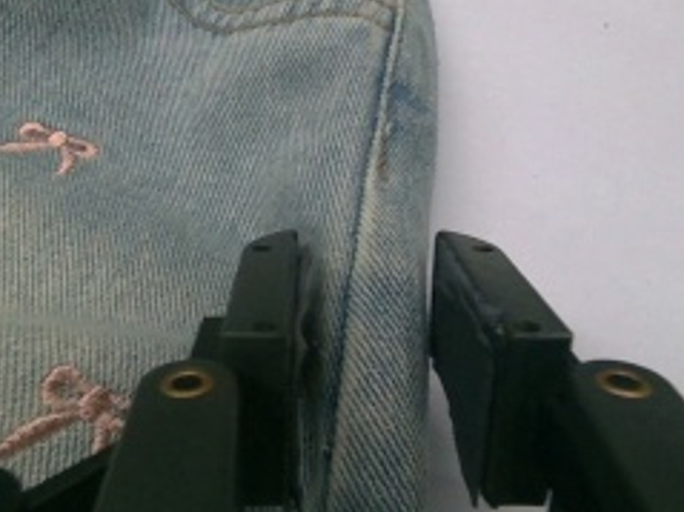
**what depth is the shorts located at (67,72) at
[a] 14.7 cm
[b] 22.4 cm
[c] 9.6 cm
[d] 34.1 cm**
[a] 14.7 cm

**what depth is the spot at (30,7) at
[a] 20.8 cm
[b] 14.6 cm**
[b] 14.6 cm

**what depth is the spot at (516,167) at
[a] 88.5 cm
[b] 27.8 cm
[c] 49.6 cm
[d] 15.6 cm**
[d] 15.6 cm

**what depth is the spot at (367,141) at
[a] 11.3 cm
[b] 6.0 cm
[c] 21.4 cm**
[a] 11.3 cm

